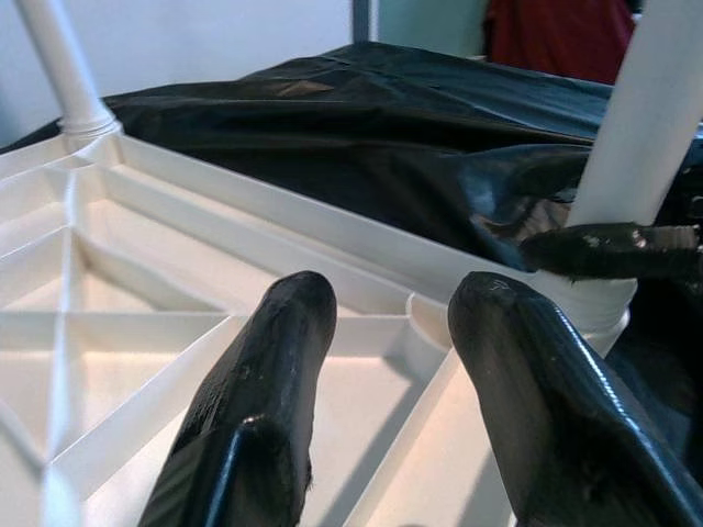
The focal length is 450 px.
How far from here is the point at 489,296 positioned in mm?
81

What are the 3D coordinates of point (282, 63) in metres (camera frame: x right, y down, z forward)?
(-0.129, -0.353, 0.789)

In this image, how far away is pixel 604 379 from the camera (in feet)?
0.20

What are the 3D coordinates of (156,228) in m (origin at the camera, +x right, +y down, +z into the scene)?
(-0.142, -0.024, 0.317)

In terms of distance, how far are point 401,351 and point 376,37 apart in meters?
0.90

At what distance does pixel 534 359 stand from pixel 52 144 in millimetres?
427

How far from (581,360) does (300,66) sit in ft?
2.64

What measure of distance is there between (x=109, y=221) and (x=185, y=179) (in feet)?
0.21

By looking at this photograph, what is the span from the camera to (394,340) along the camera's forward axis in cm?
19.7

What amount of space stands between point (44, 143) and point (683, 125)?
17.02 inches

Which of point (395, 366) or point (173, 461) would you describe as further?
point (395, 366)

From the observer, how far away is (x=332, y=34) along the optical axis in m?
0.87

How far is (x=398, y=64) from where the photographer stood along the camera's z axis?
800 millimetres

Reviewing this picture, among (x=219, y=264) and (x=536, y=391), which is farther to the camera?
(x=219, y=264)

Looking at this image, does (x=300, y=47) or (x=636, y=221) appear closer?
(x=636, y=221)

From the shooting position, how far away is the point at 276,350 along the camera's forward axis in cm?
6.6

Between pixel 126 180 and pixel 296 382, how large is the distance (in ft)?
1.10

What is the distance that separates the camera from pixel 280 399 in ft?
0.20

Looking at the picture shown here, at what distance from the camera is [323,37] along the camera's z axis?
2.816ft

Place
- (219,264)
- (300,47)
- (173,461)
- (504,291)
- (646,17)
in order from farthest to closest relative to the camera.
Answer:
(300,47)
(219,264)
(646,17)
(504,291)
(173,461)

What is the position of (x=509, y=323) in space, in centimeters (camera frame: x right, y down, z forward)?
(2.5, 1.0, 7.2)

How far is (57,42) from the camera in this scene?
0.36 m

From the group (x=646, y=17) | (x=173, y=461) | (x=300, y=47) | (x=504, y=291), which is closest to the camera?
(x=173, y=461)
